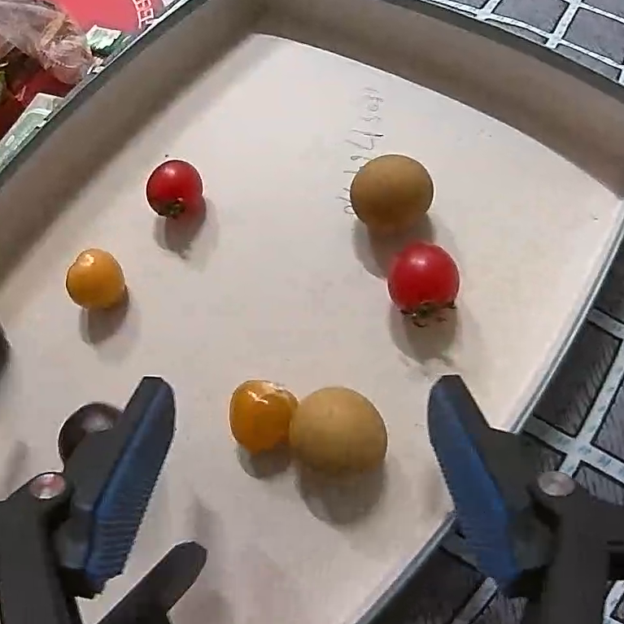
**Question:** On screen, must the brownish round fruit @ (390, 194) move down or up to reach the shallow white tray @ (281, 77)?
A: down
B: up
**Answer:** B

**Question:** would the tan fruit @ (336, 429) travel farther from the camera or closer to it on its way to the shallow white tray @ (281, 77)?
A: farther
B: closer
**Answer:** A

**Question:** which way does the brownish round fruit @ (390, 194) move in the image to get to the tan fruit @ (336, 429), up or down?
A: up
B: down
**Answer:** B

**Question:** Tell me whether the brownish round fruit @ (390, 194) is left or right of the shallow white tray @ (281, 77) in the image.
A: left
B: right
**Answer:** B

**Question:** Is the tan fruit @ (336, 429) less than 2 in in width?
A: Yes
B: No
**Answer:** A

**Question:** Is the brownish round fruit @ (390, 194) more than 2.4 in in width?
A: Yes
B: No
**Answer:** B

